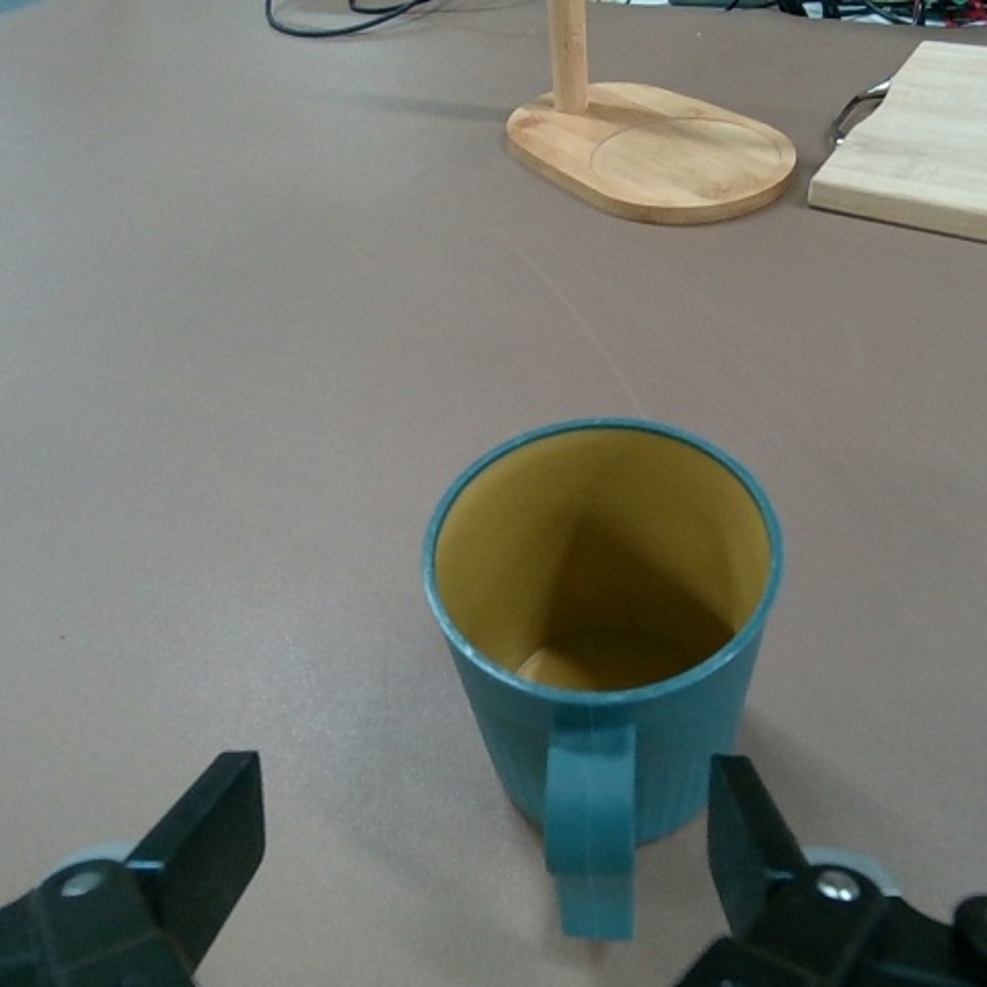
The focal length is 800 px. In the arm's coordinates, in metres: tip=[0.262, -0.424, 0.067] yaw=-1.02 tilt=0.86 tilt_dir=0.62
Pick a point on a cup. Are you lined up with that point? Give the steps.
Cup: at (603, 617)
Spot straight below the gripper: (523, 918)
Error right in the image ≈ 0.028 m
Error up in the image ≈ 0.092 m
Image right, in the arm's axes = (cos(yaw), sin(yaw)) = (cos(-1.02), sin(-1.02)) = (0.523, -0.852)
Image up, in the arm's axes = (-sin(yaw), cos(yaw)) = (0.852, 0.523)
Move = error right × image right + error up × image up = 0.028 × (0.523, -0.852) + 0.092 × (0.852, 0.523) = (0.093, 0.024) m
Goal = tip + move = (0.262, -0.424) + (0.093, 0.024) = (0.355, -0.400) m
Length of the move = √(0.093² + 0.024²) = 0.096 m
Lined up (within 0.02 m)? 0.096 ≥ 0.02, so no
